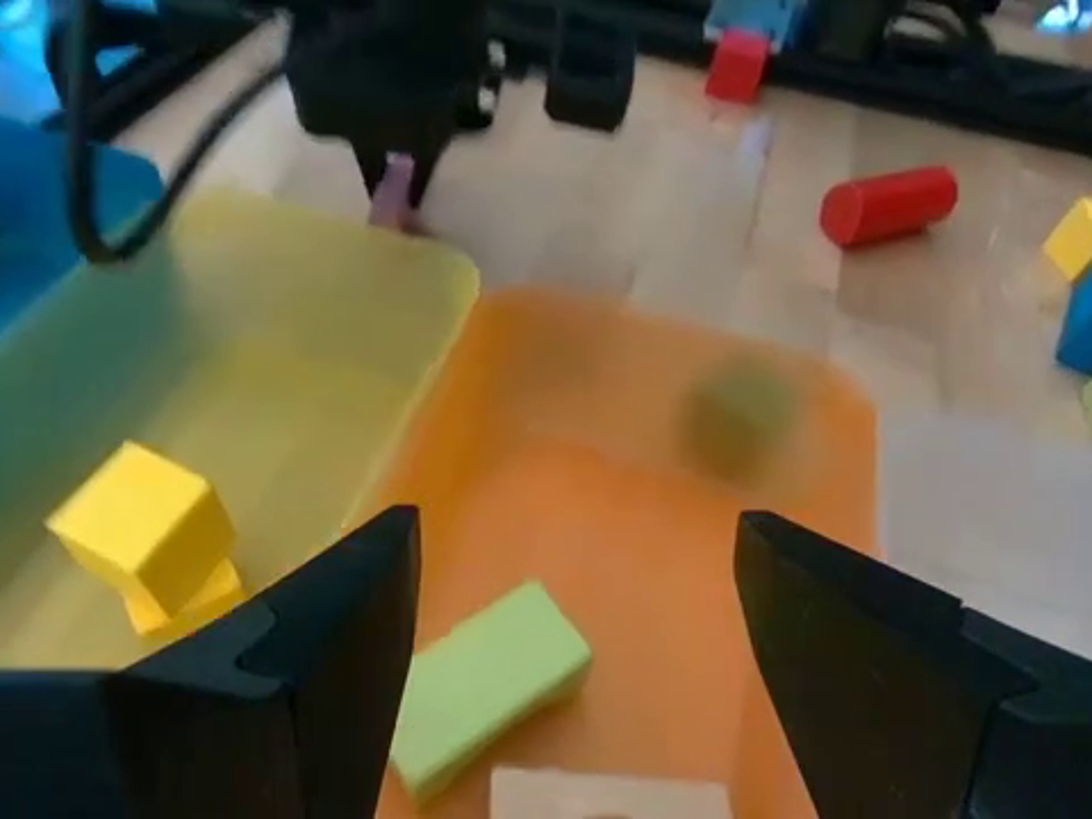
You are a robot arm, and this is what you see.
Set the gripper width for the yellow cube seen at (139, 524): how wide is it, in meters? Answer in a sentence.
A gripper closing on the yellow cube seen at (139, 524) needs an opening of about 0.041 m.
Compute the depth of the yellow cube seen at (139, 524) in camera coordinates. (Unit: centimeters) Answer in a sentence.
From the lens, the yellow cube seen at (139, 524) is about 18.8 cm away.
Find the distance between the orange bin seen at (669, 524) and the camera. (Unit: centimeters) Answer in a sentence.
The distance between the lens and the orange bin seen at (669, 524) is 26.7 cm.
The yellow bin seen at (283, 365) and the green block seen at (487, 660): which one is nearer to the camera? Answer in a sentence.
Of the green block seen at (487, 660) and the yellow bin seen at (283, 365), the one nearer the lens is the green block.
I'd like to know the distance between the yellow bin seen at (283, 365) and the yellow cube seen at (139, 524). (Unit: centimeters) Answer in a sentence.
As the crow flies, the yellow bin seen at (283, 365) to the yellow cube seen at (139, 524) is 12.6 cm.
